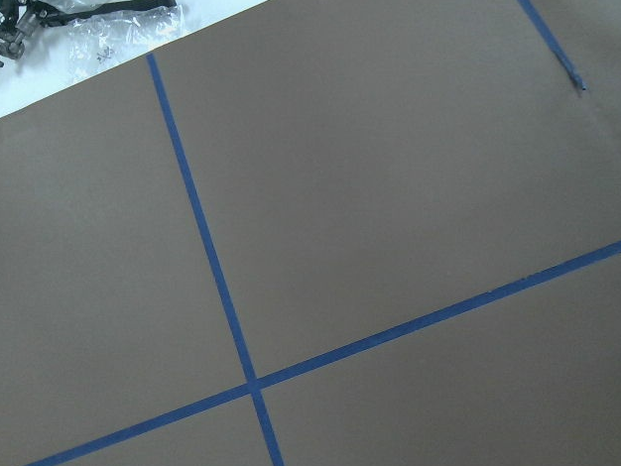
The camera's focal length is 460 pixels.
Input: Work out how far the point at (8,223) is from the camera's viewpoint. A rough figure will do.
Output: 519 mm
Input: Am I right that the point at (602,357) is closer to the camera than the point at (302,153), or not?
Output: yep
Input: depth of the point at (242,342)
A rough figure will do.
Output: 443 mm
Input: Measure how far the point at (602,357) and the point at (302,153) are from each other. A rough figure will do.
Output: 332 mm
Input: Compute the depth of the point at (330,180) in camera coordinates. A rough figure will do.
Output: 468 mm
